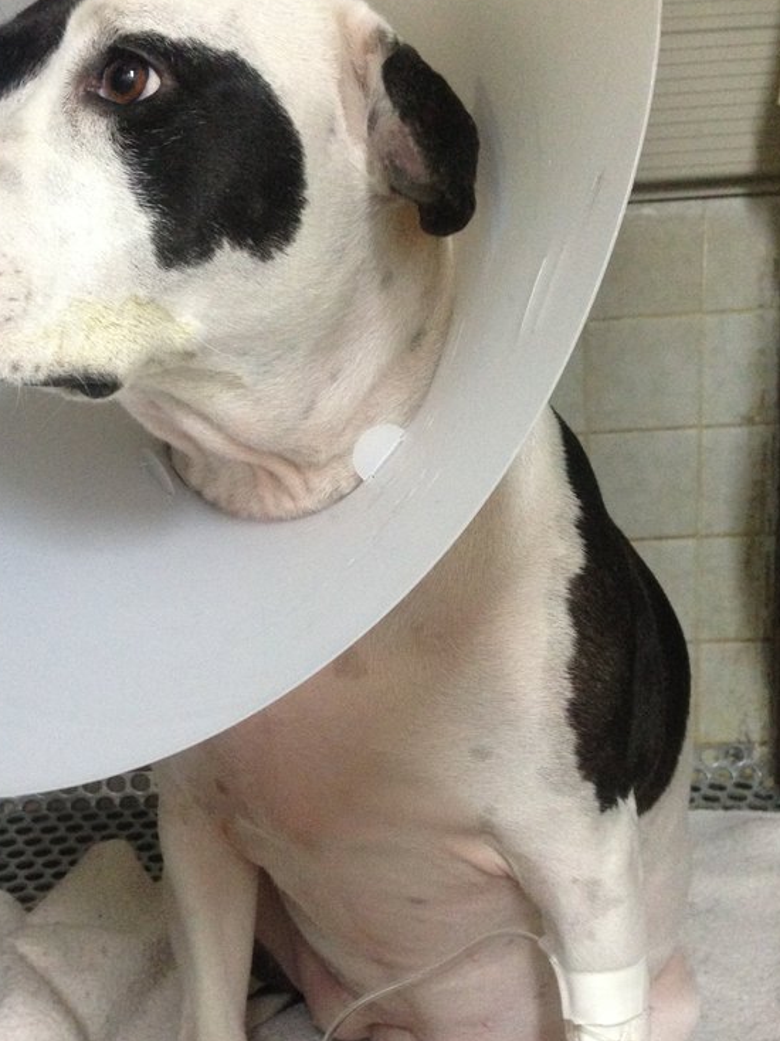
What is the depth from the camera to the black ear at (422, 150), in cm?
57.5
